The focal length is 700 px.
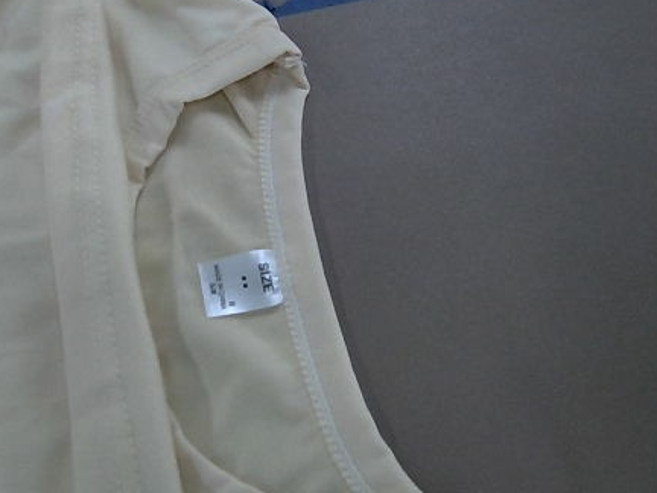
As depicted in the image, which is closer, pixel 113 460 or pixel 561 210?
pixel 113 460

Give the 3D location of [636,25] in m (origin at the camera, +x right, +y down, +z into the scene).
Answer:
(0.119, -0.086, 0.271)

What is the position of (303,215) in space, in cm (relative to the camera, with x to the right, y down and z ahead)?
(-0.9, -1.1, 24.5)

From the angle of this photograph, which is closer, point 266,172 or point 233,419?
point 233,419

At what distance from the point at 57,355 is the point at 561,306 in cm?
16.5

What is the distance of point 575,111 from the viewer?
259 mm

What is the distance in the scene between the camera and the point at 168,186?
24.7cm

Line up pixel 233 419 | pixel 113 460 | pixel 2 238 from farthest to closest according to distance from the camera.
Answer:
pixel 2 238 → pixel 233 419 → pixel 113 460

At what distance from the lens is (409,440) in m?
0.218

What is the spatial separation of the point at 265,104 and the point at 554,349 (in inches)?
5.25

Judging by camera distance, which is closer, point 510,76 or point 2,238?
point 2,238

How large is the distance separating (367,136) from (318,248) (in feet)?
0.157

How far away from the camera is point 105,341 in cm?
21.2

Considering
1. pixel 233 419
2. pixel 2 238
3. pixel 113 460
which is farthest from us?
pixel 2 238

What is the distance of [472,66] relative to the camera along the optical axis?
0.268m

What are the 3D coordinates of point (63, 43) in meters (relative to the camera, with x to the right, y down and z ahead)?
(-0.102, -0.078, 0.266)

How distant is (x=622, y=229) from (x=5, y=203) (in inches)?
8.48

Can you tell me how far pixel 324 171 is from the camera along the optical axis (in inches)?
10.02

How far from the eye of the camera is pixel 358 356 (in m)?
0.229

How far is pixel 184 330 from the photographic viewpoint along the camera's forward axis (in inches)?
9.02

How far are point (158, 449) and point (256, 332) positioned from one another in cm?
4.8

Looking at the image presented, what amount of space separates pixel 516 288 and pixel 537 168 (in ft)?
0.152

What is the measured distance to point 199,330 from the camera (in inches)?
9.02
